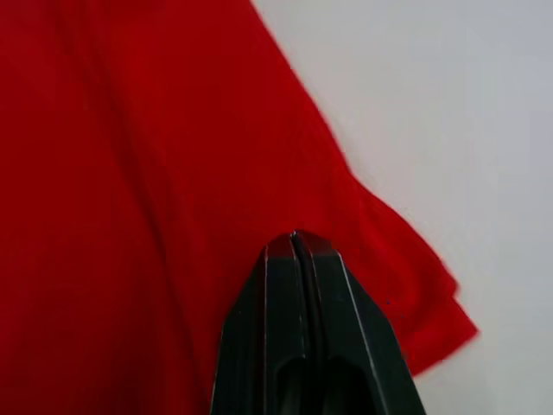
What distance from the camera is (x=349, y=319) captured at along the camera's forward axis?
0.197ft

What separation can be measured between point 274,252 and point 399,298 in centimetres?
4.5

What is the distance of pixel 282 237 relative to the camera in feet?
0.278

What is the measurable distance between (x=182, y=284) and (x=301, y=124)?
0.218 ft

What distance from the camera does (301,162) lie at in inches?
4.48

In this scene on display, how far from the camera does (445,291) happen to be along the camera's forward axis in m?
0.100

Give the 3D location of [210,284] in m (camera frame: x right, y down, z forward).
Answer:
(-0.018, 0.022, 0.093)

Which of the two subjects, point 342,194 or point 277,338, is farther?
point 342,194

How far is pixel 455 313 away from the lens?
9.9cm

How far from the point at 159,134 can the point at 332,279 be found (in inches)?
3.21

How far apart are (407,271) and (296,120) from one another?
2.47 inches

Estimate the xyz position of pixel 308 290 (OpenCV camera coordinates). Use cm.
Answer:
(0.6, 1.6, 6.6)

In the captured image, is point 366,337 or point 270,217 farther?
point 270,217

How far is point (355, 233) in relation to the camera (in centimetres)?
10.6

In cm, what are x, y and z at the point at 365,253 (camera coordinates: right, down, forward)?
(2.7, 1.5, 10.3)

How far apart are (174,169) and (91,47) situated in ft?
0.236

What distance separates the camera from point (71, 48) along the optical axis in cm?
13.7

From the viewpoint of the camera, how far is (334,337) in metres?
0.057

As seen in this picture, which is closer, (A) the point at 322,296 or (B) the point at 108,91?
(A) the point at 322,296

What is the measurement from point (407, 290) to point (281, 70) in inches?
3.68

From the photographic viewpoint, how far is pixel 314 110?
125 millimetres
